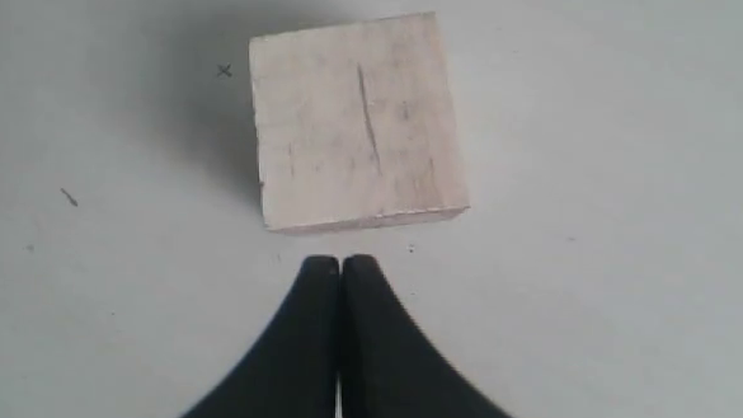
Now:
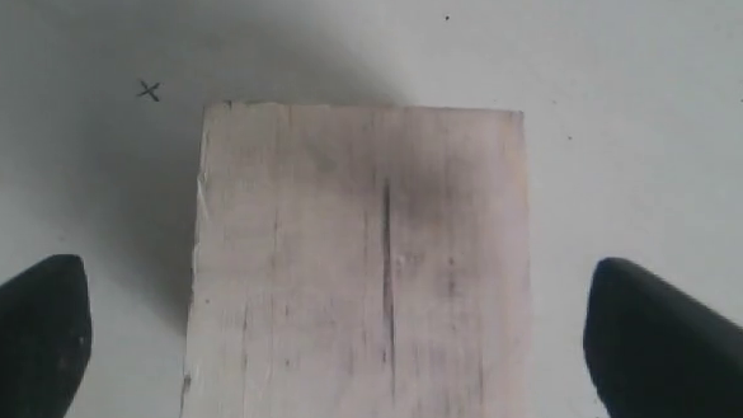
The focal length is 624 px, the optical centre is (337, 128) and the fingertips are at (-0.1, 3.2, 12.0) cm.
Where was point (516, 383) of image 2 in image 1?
[453, 162]
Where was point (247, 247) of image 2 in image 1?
[283, 110]
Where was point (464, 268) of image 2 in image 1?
[411, 103]
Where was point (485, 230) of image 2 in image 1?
[421, 80]
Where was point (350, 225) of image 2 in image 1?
[341, 90]
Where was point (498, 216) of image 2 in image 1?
[427, 71]
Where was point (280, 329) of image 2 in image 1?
[309, 151]
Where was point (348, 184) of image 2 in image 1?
[336, 69]
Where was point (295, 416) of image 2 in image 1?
[325, 195]
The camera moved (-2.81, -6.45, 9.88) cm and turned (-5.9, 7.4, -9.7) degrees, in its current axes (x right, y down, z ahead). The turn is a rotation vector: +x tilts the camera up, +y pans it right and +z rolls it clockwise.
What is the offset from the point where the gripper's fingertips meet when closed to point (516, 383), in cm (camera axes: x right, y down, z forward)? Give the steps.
Match in image 1: (453, 162)
Lens distortion: small
With the camera's turn undone = (453, 162) rotated by (5.9, -7.4, 9.7) degrees = (369, 110)
Shift in y = 110 - 383 = -273 px
Pixels from centre = 110 - 128 = -18 px
Depth = (focal length × move down - pixels from centre × move ahead) / shift = (624 × (-6.45) - (-18) × 9.88) / (-273) = (-4024.8 - (-177.84)) / (-273) = -3846.96 / (-273) = 14.1 cm
Right of the camera = (x - centre x) × depth / focal length = (516 - 337) × 14.1 / 624 = 4.0 cm
Down from the camera = (y - centre y) × depth / focal length = (383 - 128) × 14.1 / 624 = 5.8 cm
Offset = (right, down, depth) - fingertips = (4.0, 5.8, 14.1) - (-0.1, 3.2, 12.0) = (4.1, 2.6, 2.1) cm
Is that point where the fingertips would close? no
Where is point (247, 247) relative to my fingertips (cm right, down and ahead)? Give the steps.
Match in image 1: (283, 110)
Lens distortion: small
With the camera's turn undone = (283, 110) rotated by (5.9, -7.4, 9.7) degrees = (209, 28)
Shift in y = 28 - 247 = -219 px
Pixels from centre = 28 - 128 = -100 px
Depth = (focal length × move down - pixels from centre × move ahead) / shift = (624 × (-6.45) - (-100) × 9.88) / (-219) = (-4024.8 - (-988)) / (-219) = -3036.8 / (-219) = 13.9 cm
Right of the camera = (x - centre x) × depth / focal length = (247 - 337) × 13.9 / 624 = -2.0 cm
Down from the camera = (y - centre y) × depth / focal length = (247 - 128) × 13.9 / 624 = 2.7 cm
Offset = (right, down, depth) - fingertips = (-2.0, 2.7, 13.9) - (-0.1, 3.2, 12.0) = (-1.9, -0.5, 1.9) cm
Is that point where the fingertips would close? no
